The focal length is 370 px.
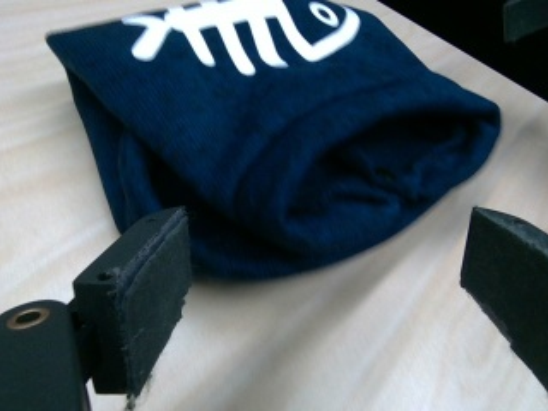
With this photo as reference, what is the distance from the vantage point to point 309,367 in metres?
0.145

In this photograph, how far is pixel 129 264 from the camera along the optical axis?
65mm

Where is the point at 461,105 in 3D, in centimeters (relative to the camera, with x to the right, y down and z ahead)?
(9.7, -5.2, 18.5)

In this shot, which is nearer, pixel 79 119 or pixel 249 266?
pixel 249 266

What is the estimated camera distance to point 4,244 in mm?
152

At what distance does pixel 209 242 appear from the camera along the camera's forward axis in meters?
0.141

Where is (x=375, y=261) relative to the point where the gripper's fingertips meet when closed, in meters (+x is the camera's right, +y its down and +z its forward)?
(0.035, 0.020, 0.071)

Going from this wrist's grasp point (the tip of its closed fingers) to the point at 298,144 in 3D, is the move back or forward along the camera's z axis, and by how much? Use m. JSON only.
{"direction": "forward", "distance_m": 0.025}

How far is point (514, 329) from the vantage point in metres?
0.074

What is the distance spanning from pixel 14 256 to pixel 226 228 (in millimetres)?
84

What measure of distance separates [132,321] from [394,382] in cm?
12.3

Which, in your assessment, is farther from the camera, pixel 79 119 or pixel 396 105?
pixel 79 119

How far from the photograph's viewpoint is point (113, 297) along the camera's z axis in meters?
0.060

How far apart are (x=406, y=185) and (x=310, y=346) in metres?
0.083

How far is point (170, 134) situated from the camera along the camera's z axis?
0.147 m

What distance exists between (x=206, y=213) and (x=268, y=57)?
100 mm

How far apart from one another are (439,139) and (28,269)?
200mm

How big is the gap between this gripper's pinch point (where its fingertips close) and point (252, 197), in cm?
3.1

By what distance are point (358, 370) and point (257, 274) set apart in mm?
58

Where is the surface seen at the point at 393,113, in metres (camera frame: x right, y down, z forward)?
(0.052, -0.040, 0.158)

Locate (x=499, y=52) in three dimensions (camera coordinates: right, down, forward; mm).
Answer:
(271, -184, 429)

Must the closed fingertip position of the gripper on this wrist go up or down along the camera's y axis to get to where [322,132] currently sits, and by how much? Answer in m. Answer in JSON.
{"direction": "up", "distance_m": 0.035}

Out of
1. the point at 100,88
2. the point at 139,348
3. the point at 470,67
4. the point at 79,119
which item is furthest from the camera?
the point at 470,67

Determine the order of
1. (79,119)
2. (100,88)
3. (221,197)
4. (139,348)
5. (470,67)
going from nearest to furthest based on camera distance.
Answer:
(139,348), (221,197), (100,88), (79,119), (470,67)

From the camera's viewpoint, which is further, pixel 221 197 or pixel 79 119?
pixel 79 119

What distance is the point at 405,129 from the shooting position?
19.8 centimetres

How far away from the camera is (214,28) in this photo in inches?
7.61
